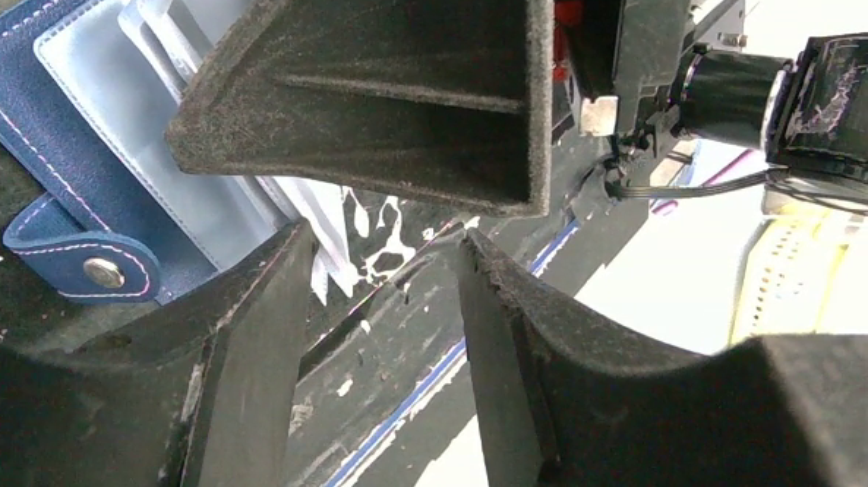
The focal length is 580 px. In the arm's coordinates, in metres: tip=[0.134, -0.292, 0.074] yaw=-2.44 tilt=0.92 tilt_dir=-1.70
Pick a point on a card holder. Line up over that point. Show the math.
Card holder: pixel (98, 217)
Going straight down, the gripper lands at: (257, 182)
Error right in the picture ≈ -0.052 m
Error up in the picture ≈ 0.005 m, after correcting for the viewing angle (in raw pixels, the point is below the landing spot)
Picture right, in the arm's axes = (cos(yaw), sin(yaw)) = (cos(-2.44), sin(-2.44)) = (-0.764, -0.645)
Picture up, in the arm's axes = (-sin(yaw), cos(yaw)) = (0.645, -0.764)
Move = error right × picture right + error up × picture up = -0.052 × (-0.764, -0.645) + 0.005 × (0.645, -0.764) = (0.043, 0.030) m
Goal = tip + move = (0.134, -0.292) + (0.043, 0.030) = (0.177, -0.262) m
Length of the move = √(0.043² + 0.030²) = 0.052 m
Lined up before moving (within 0.02 m)? 0.052 ≥ 0.02, so no
